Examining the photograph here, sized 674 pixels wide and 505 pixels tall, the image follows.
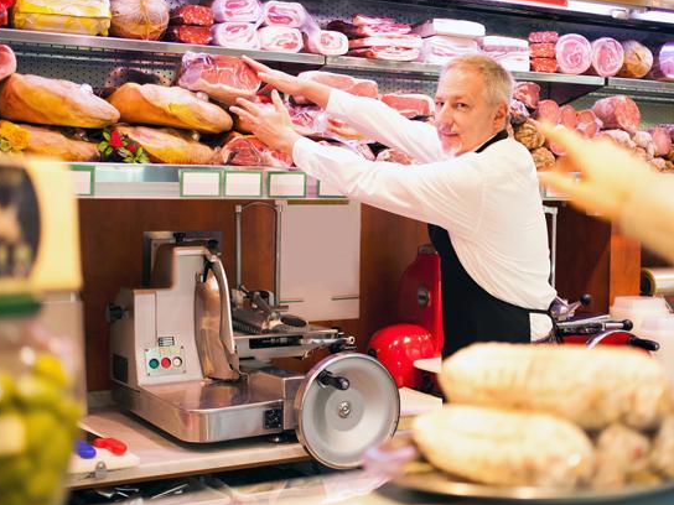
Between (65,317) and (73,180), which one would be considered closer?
(65,317)

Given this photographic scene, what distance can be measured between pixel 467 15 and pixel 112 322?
6.95 feet

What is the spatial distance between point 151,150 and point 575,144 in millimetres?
2325

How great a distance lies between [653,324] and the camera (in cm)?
428

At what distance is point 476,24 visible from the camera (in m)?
4.13

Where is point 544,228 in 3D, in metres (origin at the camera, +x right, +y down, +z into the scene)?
(0.67, -0.08, 3.25)

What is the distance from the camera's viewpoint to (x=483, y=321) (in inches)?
126

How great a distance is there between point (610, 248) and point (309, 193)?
1670mm

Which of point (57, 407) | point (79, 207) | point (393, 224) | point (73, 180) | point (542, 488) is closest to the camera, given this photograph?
point (57, 407)

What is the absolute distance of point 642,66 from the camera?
4496 mm

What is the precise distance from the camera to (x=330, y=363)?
3286 mm

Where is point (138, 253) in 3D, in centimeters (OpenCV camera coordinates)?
(-77, 0, 391)

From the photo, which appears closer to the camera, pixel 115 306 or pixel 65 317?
pixel 65 317

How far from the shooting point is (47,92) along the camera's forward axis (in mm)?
3177

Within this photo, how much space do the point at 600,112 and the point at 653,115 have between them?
2.90ft

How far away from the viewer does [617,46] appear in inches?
174

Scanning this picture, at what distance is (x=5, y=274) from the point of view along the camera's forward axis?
95 cm

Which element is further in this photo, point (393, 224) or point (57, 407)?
point (393, 224)

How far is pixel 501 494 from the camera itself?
1.14 metres

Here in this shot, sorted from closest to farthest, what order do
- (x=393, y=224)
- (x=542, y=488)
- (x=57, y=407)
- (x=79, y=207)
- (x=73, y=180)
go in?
(x=57, y=407) < (x=542, y=488) < (x=73, y=180) < (x=79, y=207) < (x=393, y=224)

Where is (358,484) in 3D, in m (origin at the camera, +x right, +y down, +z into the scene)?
(0.06, 0.66, 2.89)

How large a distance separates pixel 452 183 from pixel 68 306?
209 cm

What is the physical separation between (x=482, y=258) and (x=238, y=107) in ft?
3.50
